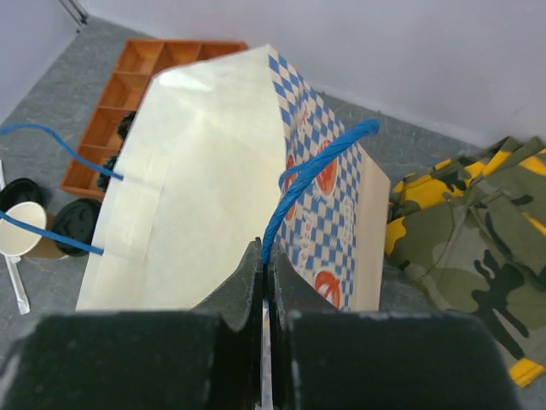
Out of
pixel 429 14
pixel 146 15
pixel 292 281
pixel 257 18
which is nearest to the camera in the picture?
pixel 292 281

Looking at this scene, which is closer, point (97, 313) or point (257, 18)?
point (97, 313)

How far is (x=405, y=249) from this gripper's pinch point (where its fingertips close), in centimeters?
37.0

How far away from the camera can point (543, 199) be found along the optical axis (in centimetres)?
44.7

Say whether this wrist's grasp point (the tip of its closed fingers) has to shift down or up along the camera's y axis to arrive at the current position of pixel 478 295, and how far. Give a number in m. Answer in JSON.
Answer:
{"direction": "down", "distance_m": 0.094}

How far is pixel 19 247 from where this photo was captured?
504mm

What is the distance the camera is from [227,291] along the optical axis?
9.1 cm

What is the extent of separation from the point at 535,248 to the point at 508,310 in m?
0.09

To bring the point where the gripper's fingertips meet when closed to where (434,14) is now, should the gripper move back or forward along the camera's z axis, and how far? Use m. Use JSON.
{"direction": "forward", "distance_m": 0.254}

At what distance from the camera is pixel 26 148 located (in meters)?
0.70

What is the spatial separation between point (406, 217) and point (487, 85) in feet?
0.68

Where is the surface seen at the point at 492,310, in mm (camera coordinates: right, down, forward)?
(278, 132, 415)

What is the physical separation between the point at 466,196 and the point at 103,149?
1.991 feet

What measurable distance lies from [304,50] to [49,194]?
55.4cm

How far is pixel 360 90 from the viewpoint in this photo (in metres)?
0.58

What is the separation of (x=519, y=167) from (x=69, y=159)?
2.575 feet

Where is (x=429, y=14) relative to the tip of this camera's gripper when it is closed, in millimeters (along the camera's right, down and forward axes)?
(197, -255, 257)

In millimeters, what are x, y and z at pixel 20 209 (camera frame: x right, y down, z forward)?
(-400, 6, 526)

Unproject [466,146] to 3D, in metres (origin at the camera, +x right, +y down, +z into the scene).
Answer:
(0.315, -0.096, 0.535)

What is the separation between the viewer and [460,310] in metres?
0.42

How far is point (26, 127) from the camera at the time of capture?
720 millimetres

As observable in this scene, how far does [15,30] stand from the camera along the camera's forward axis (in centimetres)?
75.8

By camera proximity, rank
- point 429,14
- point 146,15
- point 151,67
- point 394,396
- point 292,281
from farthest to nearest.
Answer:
point 146,15, point 151,67, point 429,14, point 292,281, point 394,396

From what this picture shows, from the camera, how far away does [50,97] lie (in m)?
0.74

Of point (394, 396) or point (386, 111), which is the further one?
point (386, 111)

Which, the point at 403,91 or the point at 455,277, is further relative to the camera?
the point at 403,91

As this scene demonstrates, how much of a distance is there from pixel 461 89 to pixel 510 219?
19.5 cm
